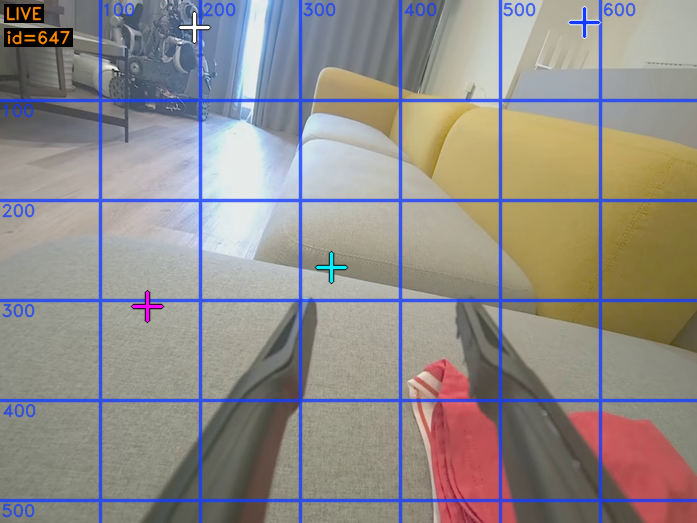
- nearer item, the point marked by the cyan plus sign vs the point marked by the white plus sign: The point marked by the cyan plus sign.
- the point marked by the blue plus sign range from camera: 1539 mm.
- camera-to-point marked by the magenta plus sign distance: 321 mm.
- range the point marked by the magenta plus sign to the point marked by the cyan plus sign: 325 mm.
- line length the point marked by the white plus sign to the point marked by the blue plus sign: 2674 mm.
